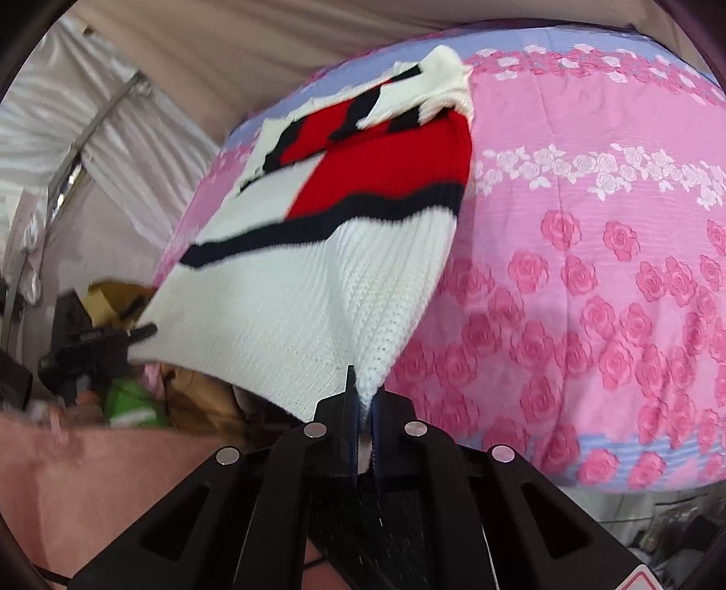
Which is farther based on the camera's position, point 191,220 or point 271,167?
point 191,220

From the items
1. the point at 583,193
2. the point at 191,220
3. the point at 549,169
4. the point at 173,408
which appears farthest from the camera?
the point at 191,220

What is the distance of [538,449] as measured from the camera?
0.140m

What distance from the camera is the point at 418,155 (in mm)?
259

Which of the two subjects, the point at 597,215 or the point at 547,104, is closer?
the point at 597,215

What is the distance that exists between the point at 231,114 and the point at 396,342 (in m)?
0.952

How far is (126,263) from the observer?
0.583 meters

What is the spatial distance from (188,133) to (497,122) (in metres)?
0.882

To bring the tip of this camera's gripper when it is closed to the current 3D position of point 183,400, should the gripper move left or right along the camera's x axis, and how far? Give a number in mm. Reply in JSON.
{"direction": "left", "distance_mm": 433}

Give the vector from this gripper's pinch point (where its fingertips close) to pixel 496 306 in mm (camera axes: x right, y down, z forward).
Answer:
(92, -35, 60)

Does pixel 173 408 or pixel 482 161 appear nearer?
pixel 482 161

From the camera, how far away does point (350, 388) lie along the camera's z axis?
0.336 feet

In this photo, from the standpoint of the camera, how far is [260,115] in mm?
701

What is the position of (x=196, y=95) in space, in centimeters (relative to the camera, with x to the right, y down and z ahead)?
(-52.0, -63.5, 56.4)

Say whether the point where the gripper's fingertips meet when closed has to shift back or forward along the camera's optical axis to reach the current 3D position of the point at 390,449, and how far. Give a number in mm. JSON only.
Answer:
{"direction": "back", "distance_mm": 57}

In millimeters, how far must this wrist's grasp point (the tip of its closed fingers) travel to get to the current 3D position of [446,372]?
86

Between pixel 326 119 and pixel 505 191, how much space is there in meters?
0.332

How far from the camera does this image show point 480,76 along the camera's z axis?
0.274m

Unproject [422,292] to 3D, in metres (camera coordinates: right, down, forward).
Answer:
(0.027, -0.006, 0.137)

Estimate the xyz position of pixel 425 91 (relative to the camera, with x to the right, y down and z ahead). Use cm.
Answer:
(7.7, -28.3, 29.3)

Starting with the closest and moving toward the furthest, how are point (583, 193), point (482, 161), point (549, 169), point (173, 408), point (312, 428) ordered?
point (312, 428), point (583, 193), point (549, 169), point (482, 161), point (173, 408)

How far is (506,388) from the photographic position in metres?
0.167

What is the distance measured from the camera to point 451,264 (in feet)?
0.720

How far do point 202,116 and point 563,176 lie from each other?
988mm

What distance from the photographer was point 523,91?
0.230 m

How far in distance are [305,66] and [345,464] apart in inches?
36.83

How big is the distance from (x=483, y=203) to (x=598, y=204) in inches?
4.12
